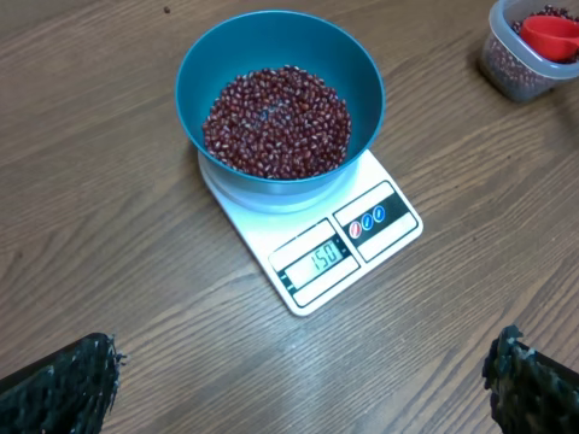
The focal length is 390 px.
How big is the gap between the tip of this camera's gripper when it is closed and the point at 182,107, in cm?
25.6

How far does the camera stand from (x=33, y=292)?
1.128 feet

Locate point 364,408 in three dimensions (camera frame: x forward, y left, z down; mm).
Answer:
(323, -63, 160)

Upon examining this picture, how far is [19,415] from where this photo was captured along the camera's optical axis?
0.223 ft

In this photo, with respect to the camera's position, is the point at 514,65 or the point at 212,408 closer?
the point at 212,408

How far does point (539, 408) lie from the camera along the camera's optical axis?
76 mm

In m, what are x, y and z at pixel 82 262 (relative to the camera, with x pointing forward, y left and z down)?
(0.356, 0.184, 0.040)

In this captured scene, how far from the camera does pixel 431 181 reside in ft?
1.329

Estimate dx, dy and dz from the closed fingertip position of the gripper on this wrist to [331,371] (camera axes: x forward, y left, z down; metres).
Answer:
(0.237, -0.032, 0.098)

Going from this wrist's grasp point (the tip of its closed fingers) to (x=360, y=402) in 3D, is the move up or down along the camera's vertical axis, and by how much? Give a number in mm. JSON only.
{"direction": "down", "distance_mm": 122}

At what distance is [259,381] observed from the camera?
327mm

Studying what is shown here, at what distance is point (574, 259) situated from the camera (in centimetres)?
38.2

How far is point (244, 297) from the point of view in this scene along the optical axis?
35.1cm

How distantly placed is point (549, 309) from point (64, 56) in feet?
1.863

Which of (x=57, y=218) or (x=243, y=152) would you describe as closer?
(x=243, y=152)

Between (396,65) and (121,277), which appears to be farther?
(396,65)

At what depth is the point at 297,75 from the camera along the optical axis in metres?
0.376

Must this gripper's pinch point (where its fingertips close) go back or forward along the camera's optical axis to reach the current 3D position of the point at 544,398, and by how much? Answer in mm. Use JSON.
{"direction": "back", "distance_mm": 21}

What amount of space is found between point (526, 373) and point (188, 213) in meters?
0.333

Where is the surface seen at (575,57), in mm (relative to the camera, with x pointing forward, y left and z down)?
(412, -314, -176)

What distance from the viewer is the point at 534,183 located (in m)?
0.412

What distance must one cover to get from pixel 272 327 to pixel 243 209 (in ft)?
0.353

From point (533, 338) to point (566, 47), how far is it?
1.003 feet

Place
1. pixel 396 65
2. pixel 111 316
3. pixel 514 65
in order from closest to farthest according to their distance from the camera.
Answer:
1. pixel 111 316
2. pixel 514 65
3. pixel 396 65

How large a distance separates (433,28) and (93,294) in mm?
488

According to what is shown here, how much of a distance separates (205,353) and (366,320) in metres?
0.142

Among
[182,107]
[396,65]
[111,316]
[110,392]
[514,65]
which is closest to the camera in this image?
[110,392]
